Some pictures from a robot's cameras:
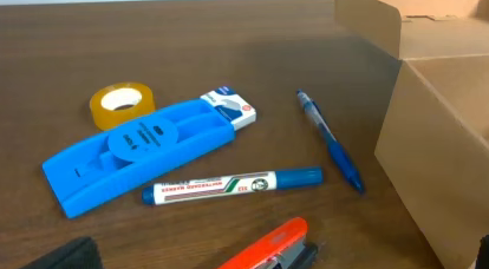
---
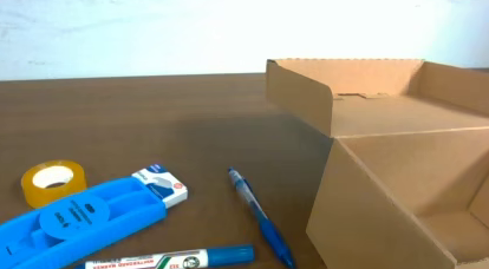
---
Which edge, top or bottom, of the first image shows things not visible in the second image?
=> bottom
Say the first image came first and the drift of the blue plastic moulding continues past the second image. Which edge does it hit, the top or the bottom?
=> the bottom
